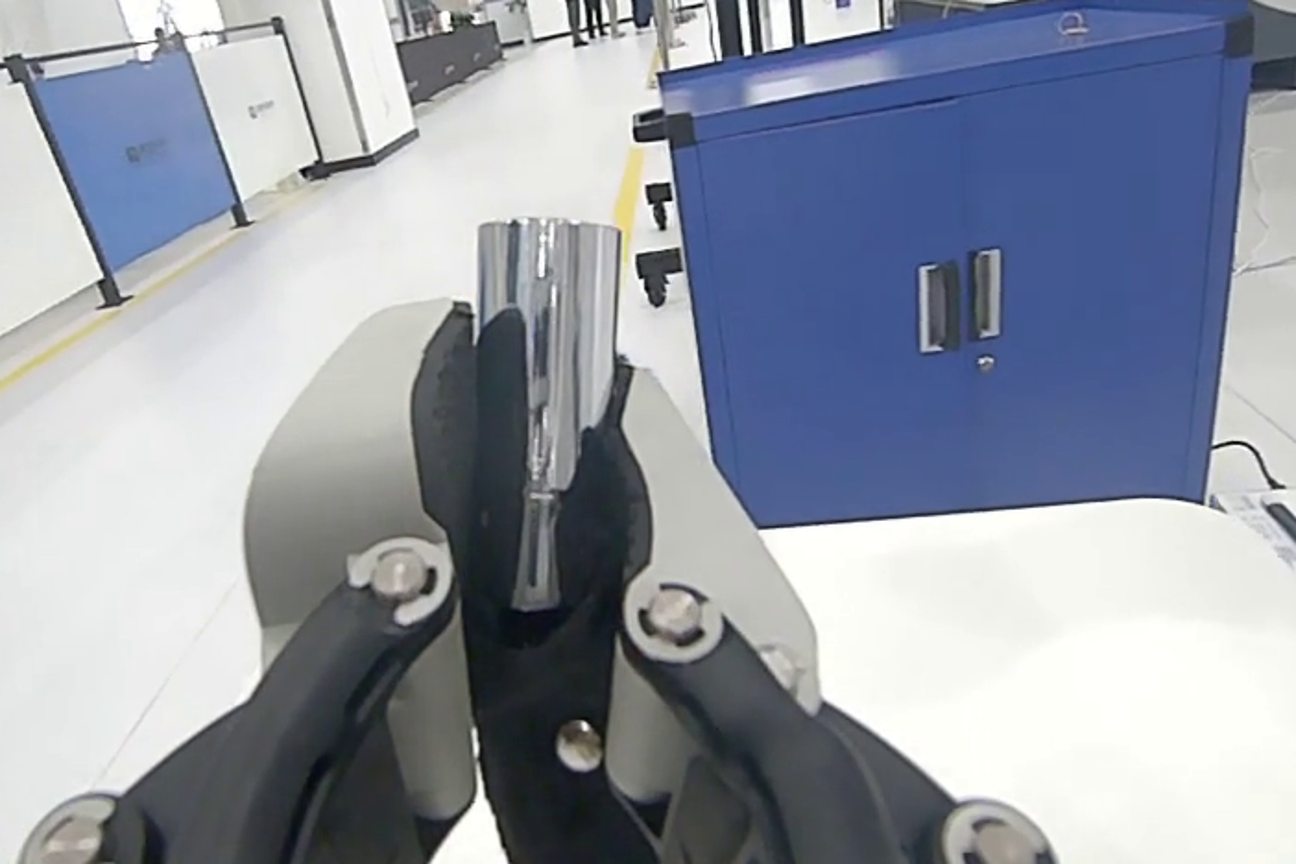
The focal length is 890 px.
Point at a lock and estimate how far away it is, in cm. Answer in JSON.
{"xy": [543, 366], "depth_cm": 11.5}
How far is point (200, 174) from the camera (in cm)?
494.5
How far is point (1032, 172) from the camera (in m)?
0.977
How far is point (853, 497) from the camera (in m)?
1.185
